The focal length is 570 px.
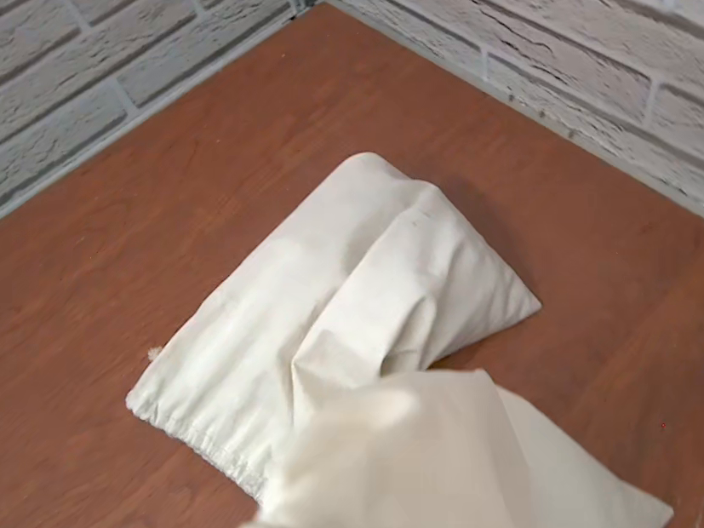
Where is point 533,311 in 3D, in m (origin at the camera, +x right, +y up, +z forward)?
(0.136, -0.033, 0.411)

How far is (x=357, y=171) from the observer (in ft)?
1.406

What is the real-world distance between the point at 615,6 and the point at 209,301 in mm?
355

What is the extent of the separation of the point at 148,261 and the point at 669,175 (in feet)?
1.493

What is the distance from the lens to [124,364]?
1.590ft

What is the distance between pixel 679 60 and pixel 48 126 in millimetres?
622

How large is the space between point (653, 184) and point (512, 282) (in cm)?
17.3

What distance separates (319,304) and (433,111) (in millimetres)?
275

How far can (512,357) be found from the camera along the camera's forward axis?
0.396m

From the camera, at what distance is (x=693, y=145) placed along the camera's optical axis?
42.5 cm

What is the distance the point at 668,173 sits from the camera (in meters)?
0.456

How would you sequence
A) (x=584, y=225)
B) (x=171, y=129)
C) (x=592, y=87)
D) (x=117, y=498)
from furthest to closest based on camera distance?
1. (x=171, y=129)
2. (x=592, y=87)
3. (x=584, y=225)
4. (x=117, y=498)

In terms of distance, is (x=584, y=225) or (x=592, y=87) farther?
(x=592, y=87)

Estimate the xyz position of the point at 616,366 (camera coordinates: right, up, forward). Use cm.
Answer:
(18.4, -6.6, 37.0)

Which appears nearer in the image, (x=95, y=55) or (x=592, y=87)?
(x=592, y=87)

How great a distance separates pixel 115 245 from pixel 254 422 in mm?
265

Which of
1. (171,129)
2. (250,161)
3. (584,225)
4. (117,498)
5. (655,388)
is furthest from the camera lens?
(171,129)

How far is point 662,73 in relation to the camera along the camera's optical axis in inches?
16.51

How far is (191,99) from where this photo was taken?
0.675 m

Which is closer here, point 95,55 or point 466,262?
point 466,262

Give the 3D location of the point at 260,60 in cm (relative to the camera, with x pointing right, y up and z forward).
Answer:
(-9.3, 20.2, 68.4)

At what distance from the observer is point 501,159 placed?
514mm

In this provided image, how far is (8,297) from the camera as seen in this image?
0.561 m
